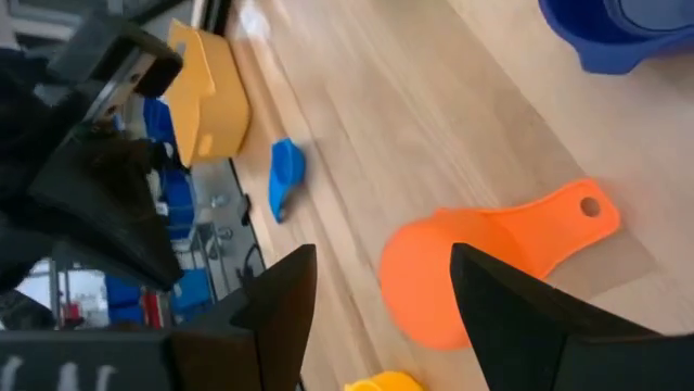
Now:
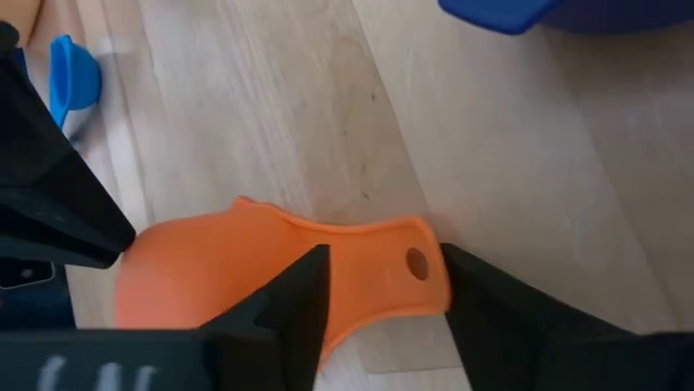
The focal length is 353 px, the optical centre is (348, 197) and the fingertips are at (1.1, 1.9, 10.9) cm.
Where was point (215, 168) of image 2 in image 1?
[412, 197]
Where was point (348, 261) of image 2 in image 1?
[538, 224]
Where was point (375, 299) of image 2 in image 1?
[565, 241]
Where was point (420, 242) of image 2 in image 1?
[590, 192]
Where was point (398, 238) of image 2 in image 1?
[572, 195]
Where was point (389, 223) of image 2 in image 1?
[564, 188]
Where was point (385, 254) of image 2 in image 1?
[563, 210]
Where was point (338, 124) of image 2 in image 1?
[508, 145]
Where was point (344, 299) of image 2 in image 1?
[540, 249]
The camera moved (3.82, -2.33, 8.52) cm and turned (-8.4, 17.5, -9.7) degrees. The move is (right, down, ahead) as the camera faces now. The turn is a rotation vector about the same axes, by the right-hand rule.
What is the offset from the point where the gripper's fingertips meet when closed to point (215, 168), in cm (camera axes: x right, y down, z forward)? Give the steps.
Same point in image 1: (412, 197)
Lens distortion: small
Corrected for the turn = (412, 197) rotated by (8.4, -17.5, 9.7) degrees = (307, 147)
Shift in x = 307 − 215 = 92 px
Pixels from centre = 307 − 348 = -41 px
Depth = (focal length × move right − pixels from centre × move ahead) ÷ shift = (353 × 3.82 − (-41) × 8.52) ÷ 92 = (1348.46 − (-349.32)) ÷ 92 = 1697.78 ÷ 92 = 18.5 cm
Right of the camera = (x − centre x) × depth ÷ focal length = (215 − 348) × 18.5 ÷ 353 = -7.0 cm
Down from the camera = (y − centre y) × depth ÷ focal length = (168 − 197) × 18.5 ÷ 353 = -1.5 cm
Offset = (right, down, depth) − fingertips = (-7.0, -1.5, 18.5) − (1.1, 1.9, 10.9) = (-8.1, -3.4, 7.6) cm
Would the fingertips close on that exact spot? no
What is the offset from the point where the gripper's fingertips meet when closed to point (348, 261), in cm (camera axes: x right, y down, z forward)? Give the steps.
Same point in image 1: (538, 224)
Lens distortion: small
Corrected for the turn = (538, 224) rotated by (8.4, -17.5, 9.7) degrees = (413, 192)
Shift in y = 192 − 261 = -69 px
Pixels from centre = 192 − 197 = -5 px
Depth = (focal length × move down − pixels from centre × move ahead) ÷ shift = (353 × (-2.33) − (-5) × 8.52) ÷ (-69) = (-822.49 − (-42.6)) ÷ (-69) = -779.89 ÷ (-69) = 11.3 cm
Right of the camera = (x − centre x) × depth ÷ focal length = (348 − 348) × 11.3 ÷ 353 = 0.0 cm
Down from the camera = (y − centre y) × depth ÷ focal length = (261 − 197) × 11.3 ÷ 353 = 2.0 cm
Offset = (right, down, depth) − fingertips = (0.0, 2.0, 11.3) − (1.1, 1.9, 10.9) = (-1.1, 0.1, 0.4) cm
Would the fingertips close on that exact spot? yes
